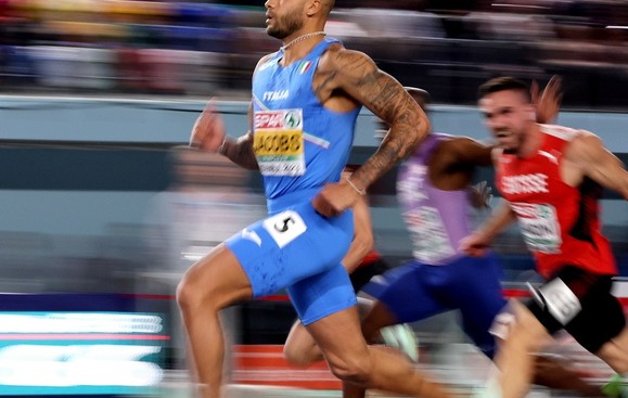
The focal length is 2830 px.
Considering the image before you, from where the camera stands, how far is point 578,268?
11867 mm

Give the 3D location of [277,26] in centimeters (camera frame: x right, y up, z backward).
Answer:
(-14, 66, -1082)

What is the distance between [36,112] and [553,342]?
36.6 ft

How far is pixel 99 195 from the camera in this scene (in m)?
30.6

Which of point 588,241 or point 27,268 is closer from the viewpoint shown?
point 588,241

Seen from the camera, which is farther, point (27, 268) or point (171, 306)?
point (27, 268)

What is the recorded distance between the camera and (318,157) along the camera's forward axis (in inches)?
423

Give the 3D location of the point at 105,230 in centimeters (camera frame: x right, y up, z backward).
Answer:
(-227, -34, -3084)

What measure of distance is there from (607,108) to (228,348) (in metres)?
13.5

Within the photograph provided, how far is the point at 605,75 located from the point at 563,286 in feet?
57.5

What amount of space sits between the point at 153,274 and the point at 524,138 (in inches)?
481

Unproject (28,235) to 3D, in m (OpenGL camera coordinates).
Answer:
(-3.06, -0.40, -30.37)

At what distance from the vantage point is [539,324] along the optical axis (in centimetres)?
1171

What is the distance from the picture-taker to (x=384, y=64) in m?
27.1

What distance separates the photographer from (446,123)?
28.3 m

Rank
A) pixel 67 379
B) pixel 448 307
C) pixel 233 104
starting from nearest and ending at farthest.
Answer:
pixel 448 307 → pixel 67 379 → pixel 233 104

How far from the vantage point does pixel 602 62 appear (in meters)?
28.9

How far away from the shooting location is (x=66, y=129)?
28632 millimetres

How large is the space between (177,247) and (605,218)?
51.2 feet

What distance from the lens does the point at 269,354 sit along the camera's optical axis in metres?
22.1

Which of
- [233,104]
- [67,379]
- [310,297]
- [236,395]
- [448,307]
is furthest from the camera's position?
[233,104]

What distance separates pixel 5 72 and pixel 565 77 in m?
5.63

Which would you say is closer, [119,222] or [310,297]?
[310,297]
